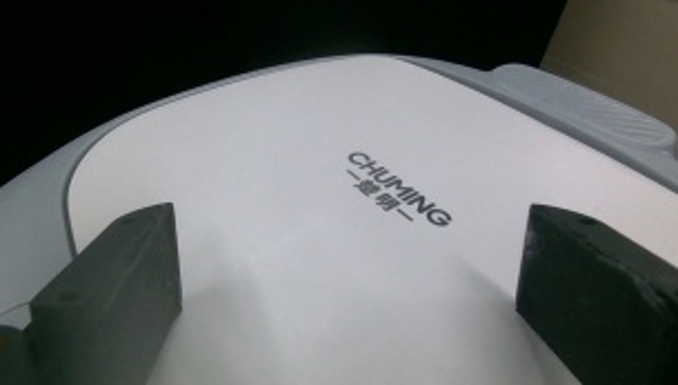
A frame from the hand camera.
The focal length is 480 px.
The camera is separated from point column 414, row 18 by 1.56 m.
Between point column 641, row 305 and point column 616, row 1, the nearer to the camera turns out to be point column 641, row 305.
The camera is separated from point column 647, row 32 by 1.45 m.
